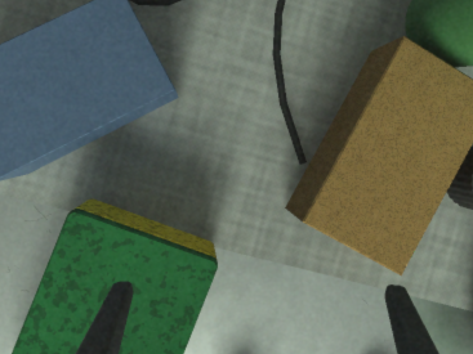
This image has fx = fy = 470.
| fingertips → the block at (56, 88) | 12.4 centimeters |
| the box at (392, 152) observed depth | 22.0 centimeters |
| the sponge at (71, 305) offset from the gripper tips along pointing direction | 4.5 centimeters |
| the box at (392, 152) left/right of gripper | right |
